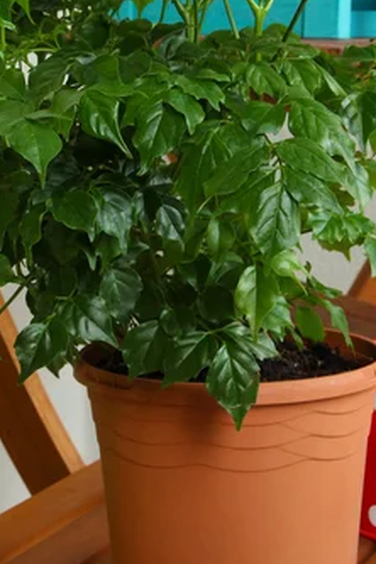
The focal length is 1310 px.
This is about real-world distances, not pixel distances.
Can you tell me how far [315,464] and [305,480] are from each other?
0.04ft

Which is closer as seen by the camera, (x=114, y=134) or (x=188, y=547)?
(x=114, y=134)

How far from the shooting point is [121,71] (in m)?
0.72

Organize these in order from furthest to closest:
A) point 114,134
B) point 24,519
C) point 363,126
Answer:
point 24,519 > point 363,126 > point 114,134

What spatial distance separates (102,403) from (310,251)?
123 centimetres

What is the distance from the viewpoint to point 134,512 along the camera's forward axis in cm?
84

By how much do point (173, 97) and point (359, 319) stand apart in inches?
34.3

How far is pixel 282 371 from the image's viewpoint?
86cm

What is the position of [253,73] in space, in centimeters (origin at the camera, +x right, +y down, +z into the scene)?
(3, -11, 69)

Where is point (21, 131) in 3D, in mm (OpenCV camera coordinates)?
(-81, -73, 631)

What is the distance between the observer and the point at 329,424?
2.71ft

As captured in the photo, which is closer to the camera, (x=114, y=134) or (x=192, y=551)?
(x=114, y=134)

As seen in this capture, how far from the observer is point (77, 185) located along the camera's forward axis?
2.40 feet

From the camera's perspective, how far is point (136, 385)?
809 millimetres

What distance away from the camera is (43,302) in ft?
2.51

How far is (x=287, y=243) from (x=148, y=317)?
0.62 ft

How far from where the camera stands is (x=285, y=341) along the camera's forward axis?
0.95 meters

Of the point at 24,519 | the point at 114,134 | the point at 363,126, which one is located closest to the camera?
the point at 114,134

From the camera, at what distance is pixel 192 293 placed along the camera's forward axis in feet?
2.66

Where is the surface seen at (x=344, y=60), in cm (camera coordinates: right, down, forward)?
(10, -15, 86)

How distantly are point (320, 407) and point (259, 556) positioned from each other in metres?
0.10

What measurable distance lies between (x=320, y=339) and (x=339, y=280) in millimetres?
1206
